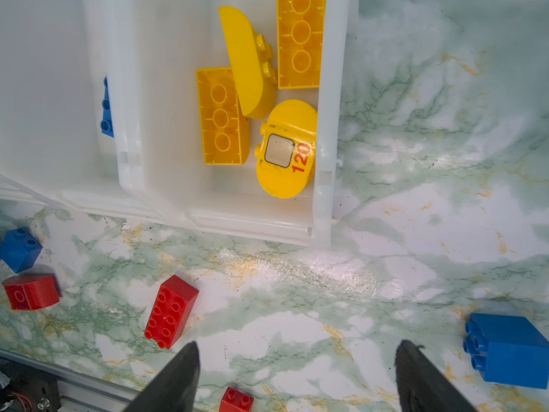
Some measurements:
Teleop check — nudging the hand 100 millimetres forward, would it still be short of the blue lego at (x=510, y=352)? (Y/N)
Answer: N.
Is the blue lego at (x=510, y=352) left or right of the gripper, and by how much? Use millimetres. Number only. Positive means right.
Answer: +147
